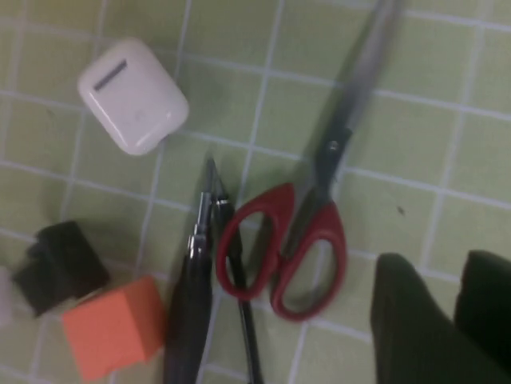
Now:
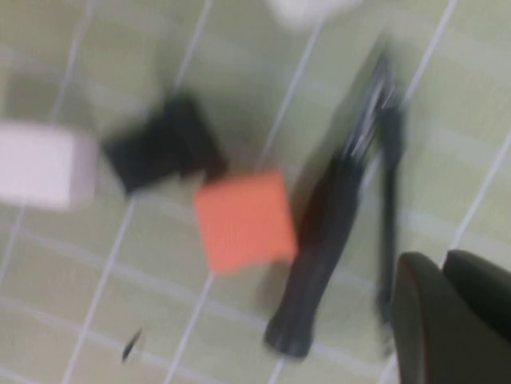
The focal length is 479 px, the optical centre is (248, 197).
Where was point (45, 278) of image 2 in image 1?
out of view
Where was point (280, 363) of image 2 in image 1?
out of view
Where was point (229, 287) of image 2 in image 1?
out of view
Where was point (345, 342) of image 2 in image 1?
out of view
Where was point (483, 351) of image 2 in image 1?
on the gripper
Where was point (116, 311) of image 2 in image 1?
out of view
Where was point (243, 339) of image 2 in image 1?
out of view
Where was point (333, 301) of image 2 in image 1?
out of view
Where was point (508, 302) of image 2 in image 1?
on the gripper
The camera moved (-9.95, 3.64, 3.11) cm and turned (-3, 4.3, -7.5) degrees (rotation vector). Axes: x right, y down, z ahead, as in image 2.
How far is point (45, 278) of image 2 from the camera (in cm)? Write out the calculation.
Same point in image 1: out of view, so can't triangulate
Depth ~ 27.4 cm
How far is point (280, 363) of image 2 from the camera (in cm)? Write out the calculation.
Same point in image 1: out of view, so can't triangulate
Depth ~ 27.3 cm
